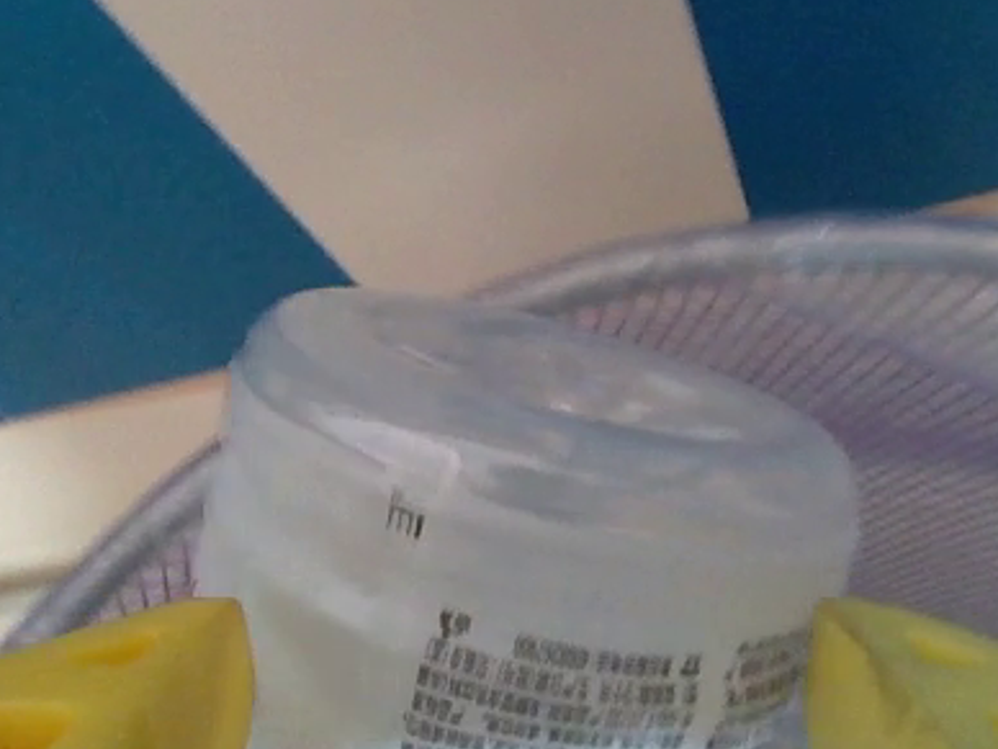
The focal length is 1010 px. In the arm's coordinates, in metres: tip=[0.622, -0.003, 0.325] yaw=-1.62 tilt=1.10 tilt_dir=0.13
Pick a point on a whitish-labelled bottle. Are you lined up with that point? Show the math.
Whitish-labelled bottle: pixel (528, 552)
Going straight down, the gripper lands at: (529, 650)
Error right in the image ≈ 0.003 m
Error up in the image ≈ 0.006 m
Image right, in the arm's axes = (cos(yaw), sin(yaw)) = (cos(-1.62), sin(-1.62)) = (-0.049, -0.999)
Image up, in the arm's axes = (-sin(yaw), cos(yaw)) = (0.999, -0.049)
Move = error right × image right + error up × image up = 0.003 × (-0.049, -0.999) + 0.006 × (0.999, -0.049) = (0.006, -0.003) m
New position = tip + move = (0.622, -0.003) + (0.006, -0.003) = (0.628, -0.006) m
Length of the move = √(0.006² + (-0.003)²) = 0.007 m
Lined up (within 0.02 m)? 0.007 < 0.02, so yes
